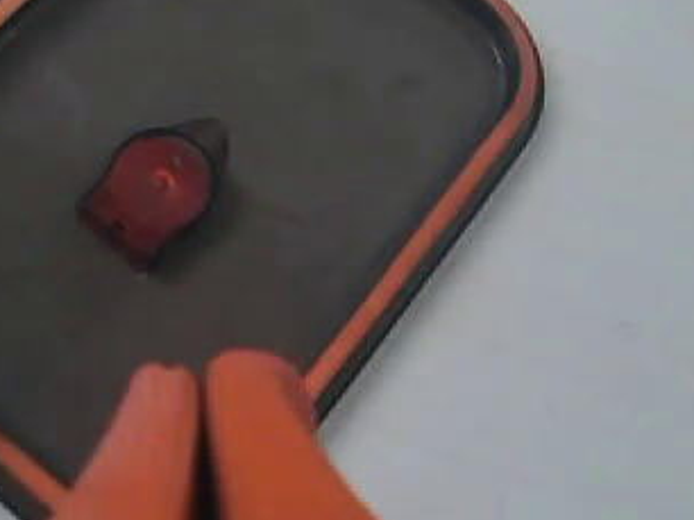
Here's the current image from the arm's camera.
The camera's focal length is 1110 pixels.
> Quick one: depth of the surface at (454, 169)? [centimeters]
Roughly 37 cm from the viewpoint.
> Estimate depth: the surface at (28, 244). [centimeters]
Looks like 32 cm.
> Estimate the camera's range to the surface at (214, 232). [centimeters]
About 34 cm from the camera.
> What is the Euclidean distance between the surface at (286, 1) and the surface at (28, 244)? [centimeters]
That's roughly 12 cm.
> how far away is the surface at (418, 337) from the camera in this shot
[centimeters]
Looks like 35 cm.
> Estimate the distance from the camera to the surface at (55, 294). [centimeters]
Roughly 32 cm from the viewpoint.
